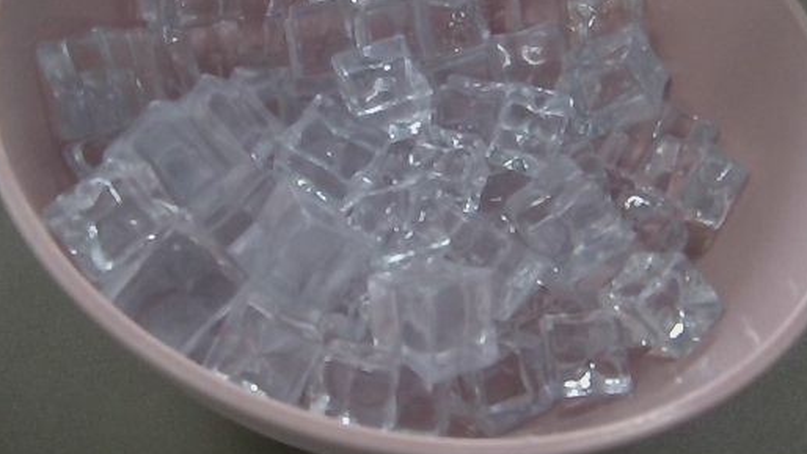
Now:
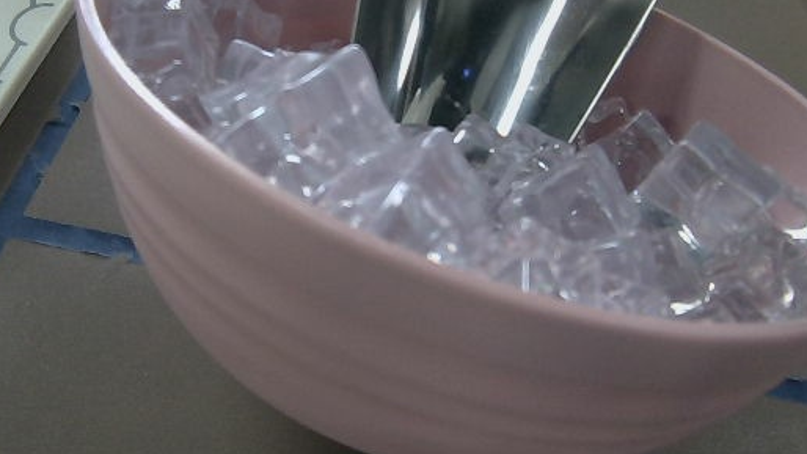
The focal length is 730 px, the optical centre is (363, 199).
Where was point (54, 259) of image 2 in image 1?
hidden
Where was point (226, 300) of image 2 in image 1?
moved
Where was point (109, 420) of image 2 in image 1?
hidden
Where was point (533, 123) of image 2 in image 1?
moved
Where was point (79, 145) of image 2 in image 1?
hidden
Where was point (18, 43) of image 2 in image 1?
out of view
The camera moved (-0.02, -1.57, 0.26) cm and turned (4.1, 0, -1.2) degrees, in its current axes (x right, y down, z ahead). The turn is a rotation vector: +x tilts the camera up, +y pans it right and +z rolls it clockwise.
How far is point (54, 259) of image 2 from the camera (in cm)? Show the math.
In image 1: hidden, so can't triangulate
Estimated depth ≈ 24.7 cm
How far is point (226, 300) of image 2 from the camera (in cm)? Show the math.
In image 1: it moved, so can't triangulate
Estimated depth ≈ 13.3 cm
